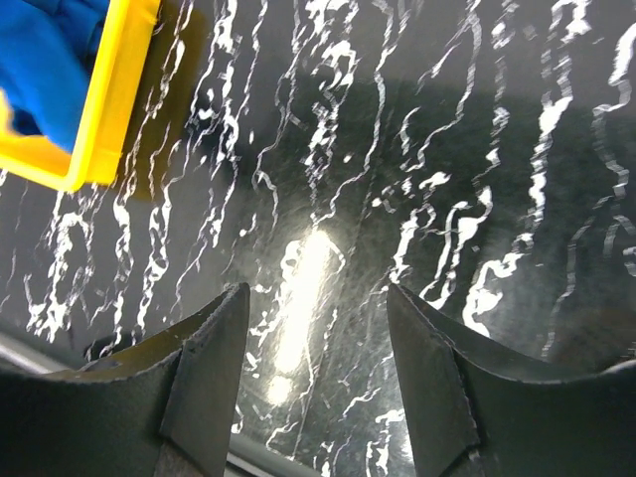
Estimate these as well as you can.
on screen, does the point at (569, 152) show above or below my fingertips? Above
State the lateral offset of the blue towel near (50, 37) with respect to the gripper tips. Left by 261 millimeters
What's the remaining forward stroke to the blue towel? 313 millimeters
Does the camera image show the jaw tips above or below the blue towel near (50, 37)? Below
